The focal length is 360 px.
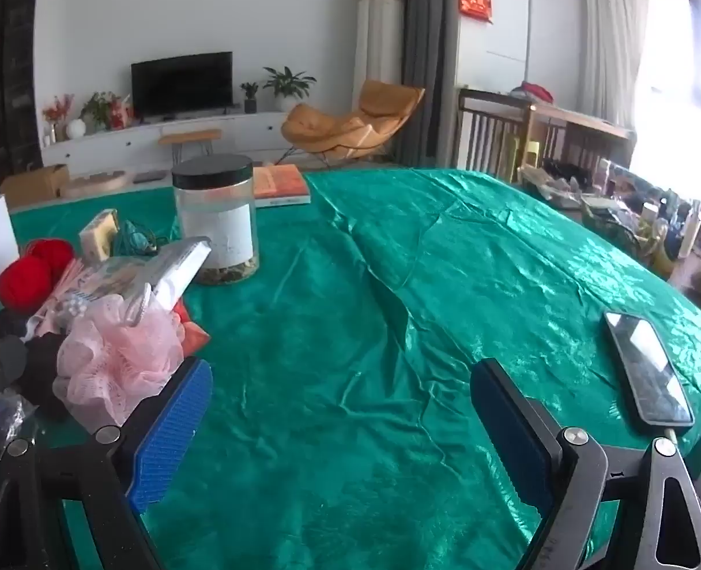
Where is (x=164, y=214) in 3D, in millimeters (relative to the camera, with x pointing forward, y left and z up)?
(490, 287, 106)

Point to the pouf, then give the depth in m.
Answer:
[121, 359], 0.167 m

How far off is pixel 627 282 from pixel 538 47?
9.356ft

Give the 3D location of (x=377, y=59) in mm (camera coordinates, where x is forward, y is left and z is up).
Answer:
(2366, -224, 1746)

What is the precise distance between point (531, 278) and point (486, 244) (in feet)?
0.300

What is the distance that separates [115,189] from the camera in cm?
213.0

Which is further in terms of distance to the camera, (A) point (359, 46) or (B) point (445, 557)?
(A) point (359, 46)

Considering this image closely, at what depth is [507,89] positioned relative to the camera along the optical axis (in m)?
2.260

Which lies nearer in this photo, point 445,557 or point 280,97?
point 445,557

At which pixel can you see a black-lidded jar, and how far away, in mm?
(218, 222), 313 mm

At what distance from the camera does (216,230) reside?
31.7cm

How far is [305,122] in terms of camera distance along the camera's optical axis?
2103mm

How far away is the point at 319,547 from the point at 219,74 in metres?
2.998

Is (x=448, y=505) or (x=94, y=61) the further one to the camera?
(x=94, y=61)

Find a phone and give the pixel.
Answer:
[648, 371]

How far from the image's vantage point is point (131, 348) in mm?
168

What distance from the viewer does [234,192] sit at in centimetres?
30.7

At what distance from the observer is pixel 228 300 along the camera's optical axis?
32.3 cm

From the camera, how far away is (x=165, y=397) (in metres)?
0.084

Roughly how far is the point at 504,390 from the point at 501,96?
2.306m

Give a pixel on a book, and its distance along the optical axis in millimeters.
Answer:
(282,184), 557 millimeters
